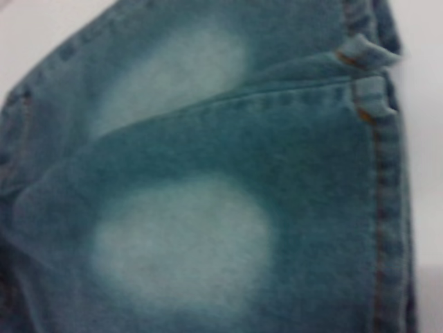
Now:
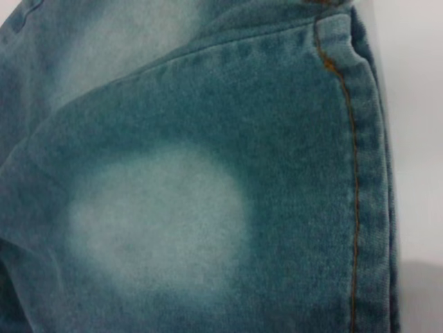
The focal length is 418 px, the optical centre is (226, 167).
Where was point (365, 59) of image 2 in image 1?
[394, 110]
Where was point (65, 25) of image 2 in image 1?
[113, 60]
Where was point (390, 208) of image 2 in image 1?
[408, 238]
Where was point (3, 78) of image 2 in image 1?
[44, 101]
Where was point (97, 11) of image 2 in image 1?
[146, 51]
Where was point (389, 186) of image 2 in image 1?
[407, 219]
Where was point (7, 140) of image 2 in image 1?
[41, 158]
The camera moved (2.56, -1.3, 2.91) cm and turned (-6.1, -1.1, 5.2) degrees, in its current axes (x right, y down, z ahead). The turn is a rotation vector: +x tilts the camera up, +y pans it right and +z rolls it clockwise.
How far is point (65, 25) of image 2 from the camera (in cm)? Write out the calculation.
In image 1: (113, 60)
Lens distortion: small
Without the rotation = (113, 60) rotated by (6.1, 1.1, -5.2) degrees = (107, 23)
Disparity in x = 107 − 65 = 42 px
Pixels from centre = 107 − 226 = -119 px
Depth = (focal length × move right − pixels from centre × move ahead) ÷ disparity = (418 × 2.56 − (-119) × 2.91) ÷ 42 = (1070.08 − (-346.29)) ÷ 42 = 1416.37 ÷ 42 = 33.7 cm
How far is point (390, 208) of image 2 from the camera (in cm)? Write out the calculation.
In image 1: (408, 238)
Lens distortion: small
Without the rotation = (408, 238) rotated by (6.1, 1.1, -5.2) degrees = (419, 176)
Disparity in y = 176 − 208 = -32 px
Pixels from centre = 176 − 167 = 9 px
Depth = (focal length × move down − pixels from centre × move ahead) ÷ disparity = (418 × (-1.3) − 9 × 2.91) ÷ (-32) = (-543.4 − 26.19) ÷ (-32) = -569.59 ÷ (-32) = 17.8 cm
